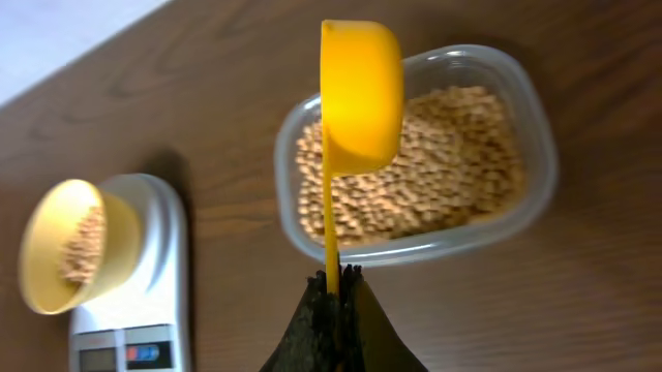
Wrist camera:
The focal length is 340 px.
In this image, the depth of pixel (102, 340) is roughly 33.9 cm.
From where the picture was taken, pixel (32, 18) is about 46.6 cm away.
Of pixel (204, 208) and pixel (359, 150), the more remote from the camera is pixel (204, 208).
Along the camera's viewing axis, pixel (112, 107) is 46.5 cm out.
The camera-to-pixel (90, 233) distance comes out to 34.0 cm.
